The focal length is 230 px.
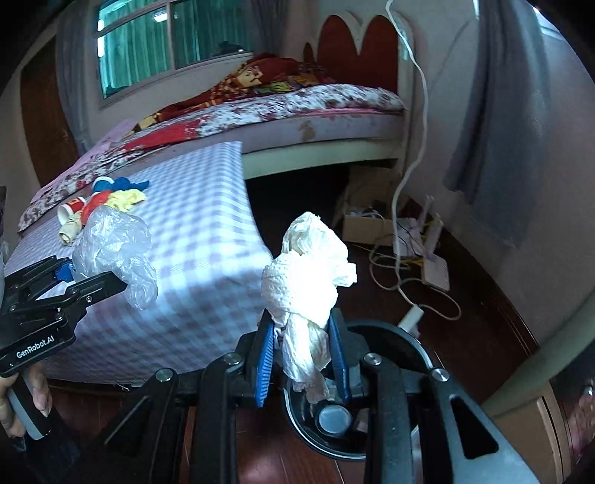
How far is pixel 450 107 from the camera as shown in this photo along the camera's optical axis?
0.547 m

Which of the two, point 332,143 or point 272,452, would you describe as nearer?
point 272,452

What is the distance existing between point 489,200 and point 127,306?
0.711 meters

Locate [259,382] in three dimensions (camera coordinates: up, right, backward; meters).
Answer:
(-0.043, -0.014, -0.069)

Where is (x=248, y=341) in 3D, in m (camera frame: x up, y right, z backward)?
(-0.035, -0.021, -0.089)

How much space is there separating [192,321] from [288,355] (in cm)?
19.8

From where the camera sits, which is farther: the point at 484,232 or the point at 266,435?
the point at 484,232

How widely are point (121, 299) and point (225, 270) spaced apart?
0.134 metres

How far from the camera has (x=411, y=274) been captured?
28.60 inches

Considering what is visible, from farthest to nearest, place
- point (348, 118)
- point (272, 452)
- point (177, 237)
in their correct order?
point (348, 118) → point (272, 452) → point (177, 237)

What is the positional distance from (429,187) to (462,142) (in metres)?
0.400

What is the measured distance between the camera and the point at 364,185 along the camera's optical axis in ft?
3.143

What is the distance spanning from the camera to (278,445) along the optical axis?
0.398 meters

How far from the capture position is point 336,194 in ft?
3.533

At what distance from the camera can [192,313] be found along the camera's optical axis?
23.4 centimetres

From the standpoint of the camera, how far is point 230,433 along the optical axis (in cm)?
4.5

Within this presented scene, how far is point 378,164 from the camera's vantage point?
92.6cm

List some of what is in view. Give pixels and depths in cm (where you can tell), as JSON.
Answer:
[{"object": "wadded white paper towel", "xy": [305, 275], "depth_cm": 10.6}, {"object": "crumpled clear plastic bag", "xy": [111, 245]}]
